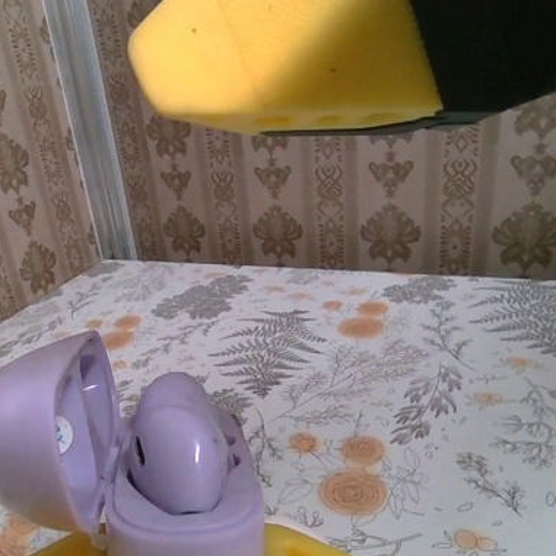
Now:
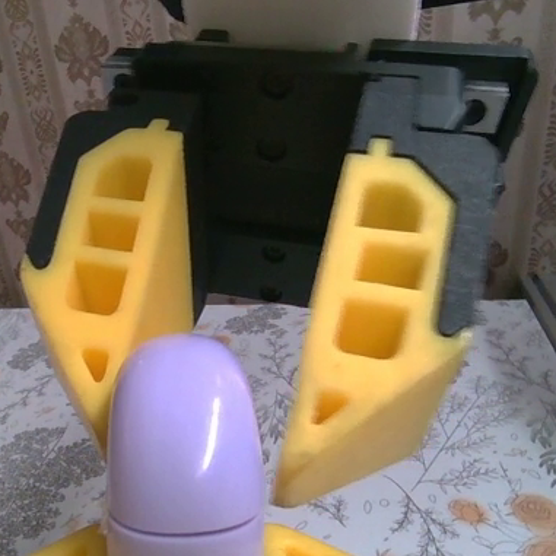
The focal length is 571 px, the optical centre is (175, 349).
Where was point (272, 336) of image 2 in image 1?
[437, 307]
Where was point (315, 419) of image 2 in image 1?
moved
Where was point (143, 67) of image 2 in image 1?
moved
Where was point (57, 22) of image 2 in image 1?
out of view
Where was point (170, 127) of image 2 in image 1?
moved
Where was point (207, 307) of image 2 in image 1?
[363, 273]
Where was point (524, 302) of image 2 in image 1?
out of view
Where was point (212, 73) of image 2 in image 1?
moved
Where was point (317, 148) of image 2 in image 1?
out of view
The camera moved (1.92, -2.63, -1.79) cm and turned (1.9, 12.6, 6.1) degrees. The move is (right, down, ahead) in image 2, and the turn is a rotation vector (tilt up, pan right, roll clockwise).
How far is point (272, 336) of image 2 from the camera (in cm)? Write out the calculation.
Same point in image 1: (437, 307)
Lens distortion: small
Without the rotation = (437, 307) rotated by (-1.9, -12.6, -6.1) degrees = (292, 309)
Shift in y = 309 - 336 = -27 px
Pixels from centre = 309 - 349 = -40 px
Depth = (focal length * move down - pixels from centre * move ahead) / shift = (571 * (-2.63) - (-40) * (-1.79)) / (-27) = (-1501.73 - 71.6) / (-27) = -1573.33 / (-27) = 58.3 cm
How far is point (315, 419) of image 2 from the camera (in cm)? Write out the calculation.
Same point in image 1: it moved, so can't triangulate
Depth by eye: about 9.2 cm
